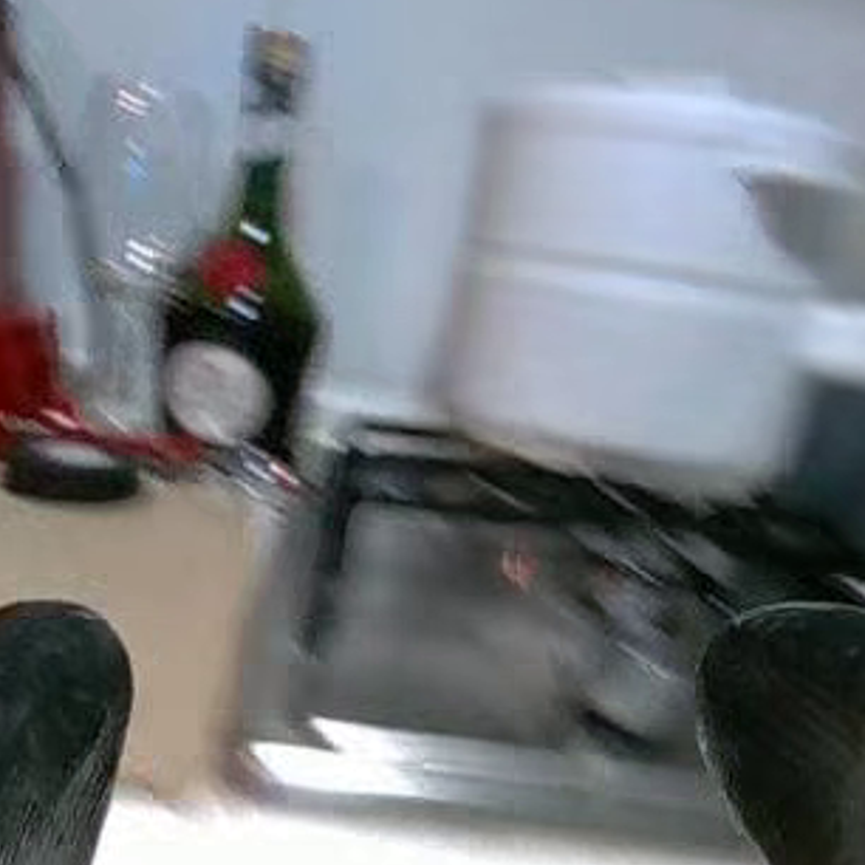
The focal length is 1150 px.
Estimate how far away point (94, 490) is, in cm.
52.3
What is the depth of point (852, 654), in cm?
8.3
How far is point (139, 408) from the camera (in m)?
0.662
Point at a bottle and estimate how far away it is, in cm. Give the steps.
Location: (241, 320)
Edge pixels: (216, 444), (302, 43)
Size in pixels = sqrt((302 - 216)^2 + (444 - 43)^2) = 410 px
Real size ≈ 22.7 cm
Depth = focal length * real size / size in pixels = 1150 * 22.7 / 410 = 63.7 cm
